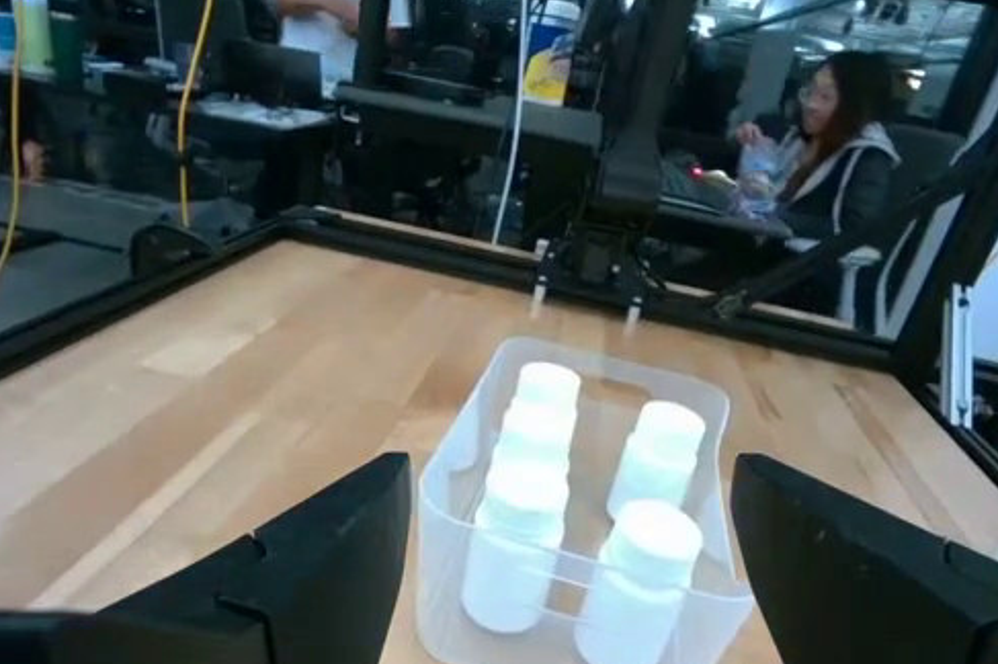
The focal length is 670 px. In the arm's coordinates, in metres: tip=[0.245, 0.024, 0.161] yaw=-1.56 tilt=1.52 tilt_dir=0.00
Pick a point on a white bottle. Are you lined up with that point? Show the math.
White bottle: at (628, 617)
Spot straight below the gripper: below the image
Offset right in the image ≈ 0.064 m
Offset up in the image ≈ 0.099 m
Image right, in the arm's axes = (cos(yaw), sin(yaw)) = (cos(-1.56), sin(-1.56)) = (0.011, -1.000)
Image up, in the arm's axes = (-sin(yaw), cos(yaw)) = (1.000, 0.011)
Move = offset right × image right + offset up × image up = 0.064 × (0.011, -1.000) + 0.099 × (1.000, 0.011) = (0.100, -0.063) m
Goal = tip + move = (0.245, 0.024) + (0.100, -0.063) = (0.345, -0.039) m
Distance to move = √(0.100² + (-0.063)²) = 0.118 m
Lined up (within 0.02 m)? 0.118 ≥ 0.02, so no
